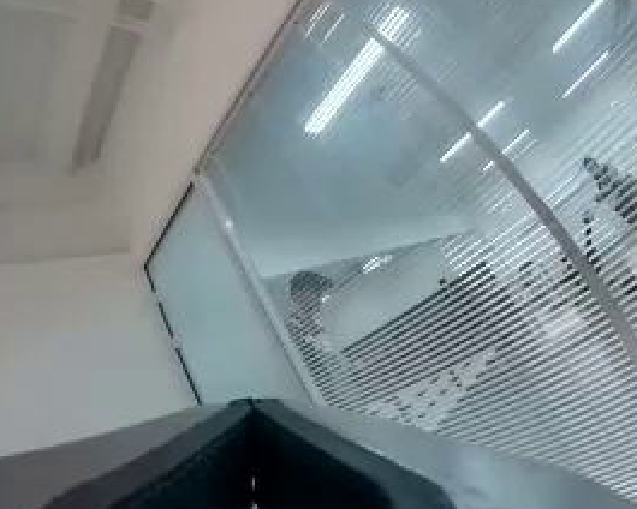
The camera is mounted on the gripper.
Query: Out of the point at <32, 27> and the point at <97, 116>, which is closer in? Tell me briefly.
Result: The point at <32, 27>.
Query: Out of the point at <426, 174> and the point at <239, 224>, which is closer in? Tell me briefly.
Result: The point at <426, 174>.
Query: Out of the point at <56, 188> and the point at <582, 133>, which is closer in? Tell me briefly.
Result: The point at <582, 133>.
Query: I want to know how far the point at <183, 325> is from the camera. Measure in m. Tell me briefly.
Result: Roughly 1.80 metres.
Query: What's the length of the vector from the point at <56, 188> to the point at <426, 174>, in m? Tell me briefly.
Result: Approximately 2.25 metres.
